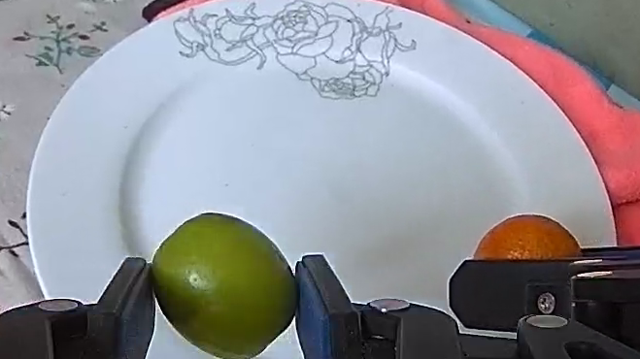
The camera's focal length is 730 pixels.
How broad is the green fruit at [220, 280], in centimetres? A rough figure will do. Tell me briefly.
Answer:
The green fruit at [220, 280] is approximately 3 cm in width.
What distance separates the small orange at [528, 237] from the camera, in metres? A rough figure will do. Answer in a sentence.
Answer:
From the lens, the small orange at [528, 237] is about 0.18 m away.
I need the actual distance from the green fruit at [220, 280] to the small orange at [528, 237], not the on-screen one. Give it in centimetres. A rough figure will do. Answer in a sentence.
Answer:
The actual distance between the green fruit at [220, 280] and the small orange at [528, 237] is close to 10 cm.
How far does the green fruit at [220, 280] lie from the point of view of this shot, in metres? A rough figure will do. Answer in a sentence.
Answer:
In camera coordinates, the green fruit at [220, 280] has a depth of 0.14 m.
